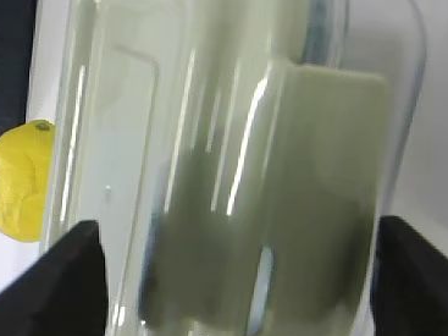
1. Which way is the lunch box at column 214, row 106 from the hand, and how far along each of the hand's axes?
0.004 m to the left, 0.032 m up and 0.002 m forward in the hand's frame.
